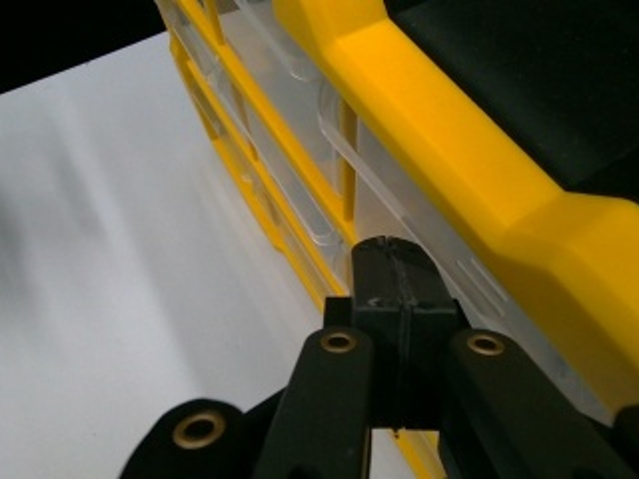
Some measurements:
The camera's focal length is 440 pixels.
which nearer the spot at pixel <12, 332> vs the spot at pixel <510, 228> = spot at pixel <510, 228>
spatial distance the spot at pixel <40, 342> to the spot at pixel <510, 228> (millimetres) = 430
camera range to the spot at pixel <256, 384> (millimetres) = 358
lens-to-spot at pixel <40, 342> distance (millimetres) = 388
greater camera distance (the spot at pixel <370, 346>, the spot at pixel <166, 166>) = spot at pixel <166, 166>
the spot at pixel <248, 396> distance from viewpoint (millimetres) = 354
